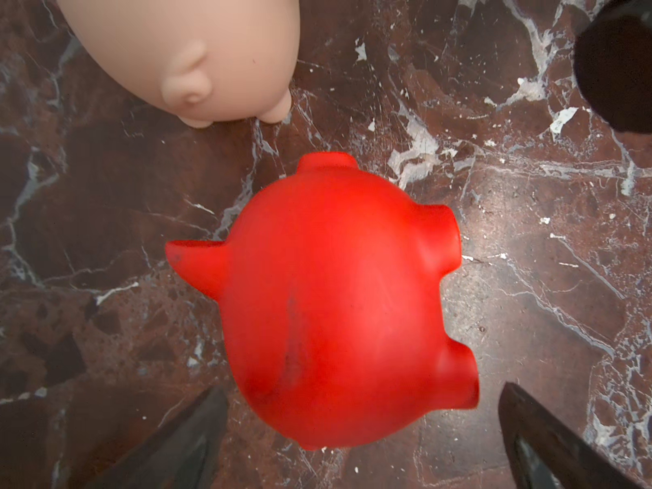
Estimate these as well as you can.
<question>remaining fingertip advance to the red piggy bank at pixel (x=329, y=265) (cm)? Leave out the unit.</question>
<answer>1.1</answer>
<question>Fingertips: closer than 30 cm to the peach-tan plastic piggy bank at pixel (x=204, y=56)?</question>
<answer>yes</answer>
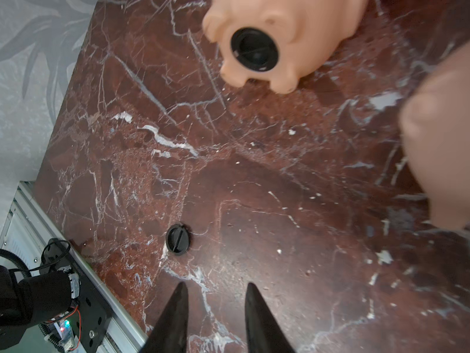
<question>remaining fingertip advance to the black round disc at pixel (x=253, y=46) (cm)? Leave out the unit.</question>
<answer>13.5</answer>
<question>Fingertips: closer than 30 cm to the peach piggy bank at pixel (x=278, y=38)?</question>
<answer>yes</answer>
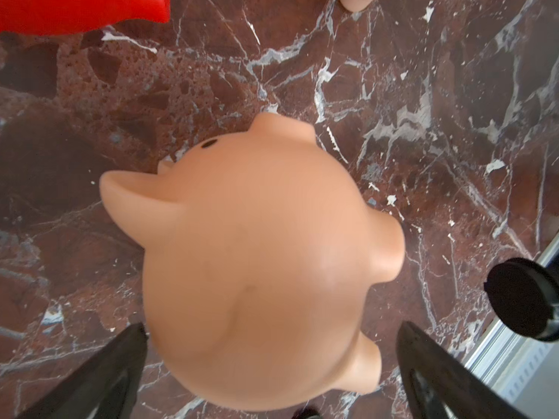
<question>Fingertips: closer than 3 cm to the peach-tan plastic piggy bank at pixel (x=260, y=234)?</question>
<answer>no</answer>
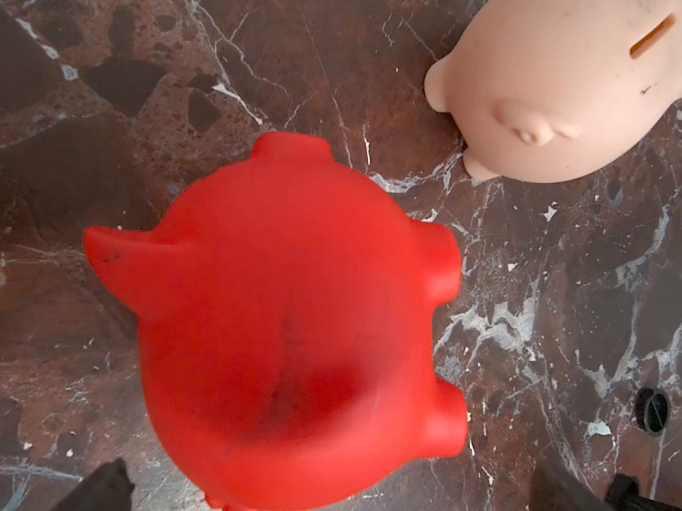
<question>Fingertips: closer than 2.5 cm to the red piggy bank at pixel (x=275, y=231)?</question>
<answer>no</answer>
